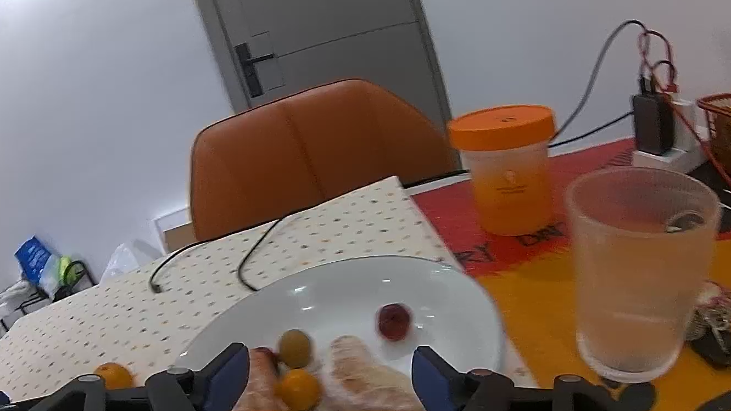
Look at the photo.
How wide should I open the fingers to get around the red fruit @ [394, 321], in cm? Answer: ~2.2 cm
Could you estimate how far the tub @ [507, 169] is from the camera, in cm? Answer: ~32.4 cm
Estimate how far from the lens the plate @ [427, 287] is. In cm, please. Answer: ~26.9 cm
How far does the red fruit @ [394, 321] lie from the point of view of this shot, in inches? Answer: ~10.0 in
